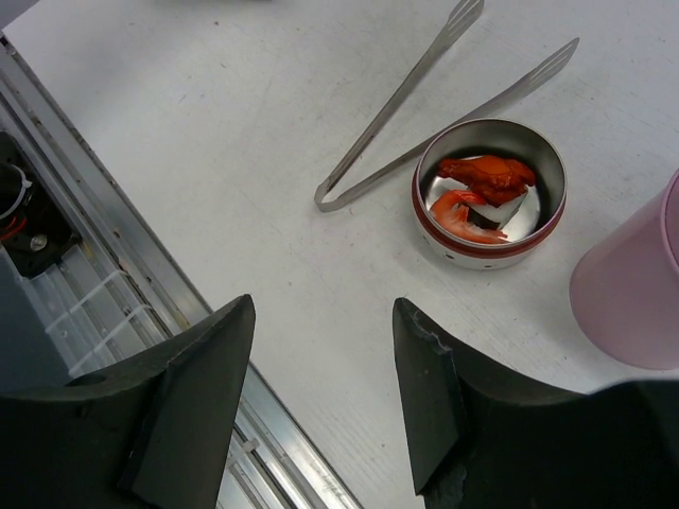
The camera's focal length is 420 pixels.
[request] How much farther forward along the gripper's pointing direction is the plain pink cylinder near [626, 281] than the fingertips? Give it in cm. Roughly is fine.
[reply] 6 cm
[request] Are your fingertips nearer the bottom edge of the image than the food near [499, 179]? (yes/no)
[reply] Yes
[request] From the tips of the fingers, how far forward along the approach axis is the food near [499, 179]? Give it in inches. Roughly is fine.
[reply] 6 in
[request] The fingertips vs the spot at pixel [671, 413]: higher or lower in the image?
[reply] Higher
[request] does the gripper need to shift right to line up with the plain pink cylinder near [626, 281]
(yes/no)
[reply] Yes
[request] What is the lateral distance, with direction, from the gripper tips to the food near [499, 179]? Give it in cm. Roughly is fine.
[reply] Right by 12 cm
